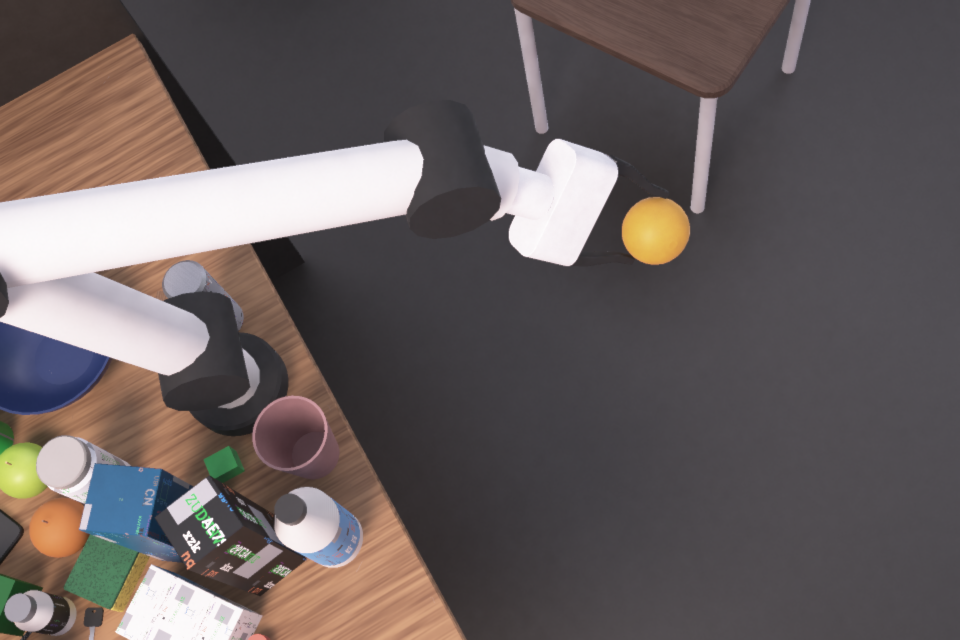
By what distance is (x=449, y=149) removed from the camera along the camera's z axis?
1036 millimetres

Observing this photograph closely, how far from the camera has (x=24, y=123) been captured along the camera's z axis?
1.519 meters

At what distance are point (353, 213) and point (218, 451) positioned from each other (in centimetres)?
40.9

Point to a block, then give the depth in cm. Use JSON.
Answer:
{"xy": [224, 464], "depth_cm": 127.2}

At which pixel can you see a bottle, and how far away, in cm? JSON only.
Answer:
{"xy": [41, 612], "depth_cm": 119.3}

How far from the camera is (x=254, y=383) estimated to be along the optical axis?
128.0 cm

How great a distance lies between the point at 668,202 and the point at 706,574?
97.3 cm

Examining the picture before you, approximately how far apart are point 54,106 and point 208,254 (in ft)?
1.136

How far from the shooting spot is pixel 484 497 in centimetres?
207.6

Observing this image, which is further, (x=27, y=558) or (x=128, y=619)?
(x=27, y=558)

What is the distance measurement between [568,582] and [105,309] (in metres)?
1.206

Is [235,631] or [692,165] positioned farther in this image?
[692,165]

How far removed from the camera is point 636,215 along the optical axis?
1.221m

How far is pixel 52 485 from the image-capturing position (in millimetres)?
1182

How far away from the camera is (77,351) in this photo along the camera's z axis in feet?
4.513

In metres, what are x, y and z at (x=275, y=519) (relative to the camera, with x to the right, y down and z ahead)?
(-0.212, 0.207, 1.130)

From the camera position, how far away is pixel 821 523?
1.974m

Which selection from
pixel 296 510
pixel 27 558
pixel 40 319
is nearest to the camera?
pixel 40 319

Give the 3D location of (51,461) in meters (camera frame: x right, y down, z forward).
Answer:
(-0.469, 0.155, 1.191)
